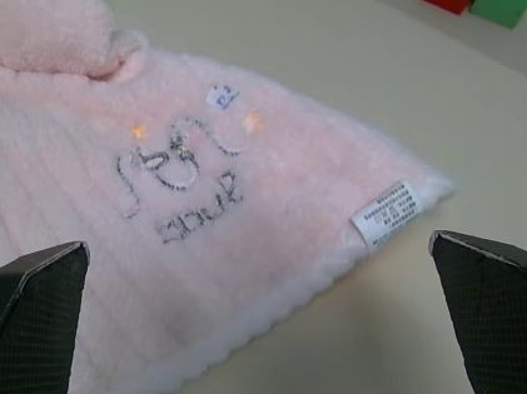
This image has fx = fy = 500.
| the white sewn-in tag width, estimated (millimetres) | 14 |
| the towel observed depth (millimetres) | 186 |
